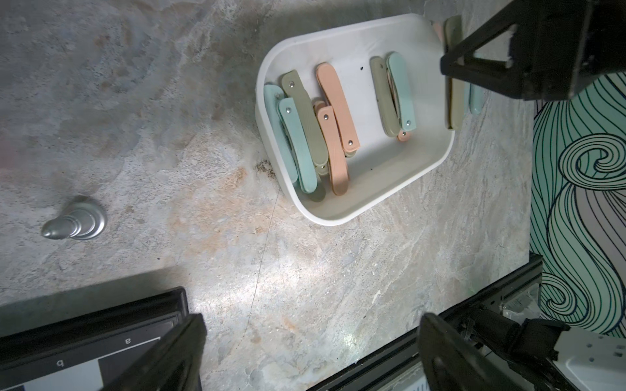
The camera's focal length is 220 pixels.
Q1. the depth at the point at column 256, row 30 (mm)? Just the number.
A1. 232

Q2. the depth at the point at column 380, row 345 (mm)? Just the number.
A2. 348

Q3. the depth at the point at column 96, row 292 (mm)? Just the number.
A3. 192

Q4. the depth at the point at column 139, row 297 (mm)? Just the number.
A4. 206

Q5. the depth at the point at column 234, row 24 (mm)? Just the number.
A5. 223

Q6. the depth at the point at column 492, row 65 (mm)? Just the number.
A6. 185

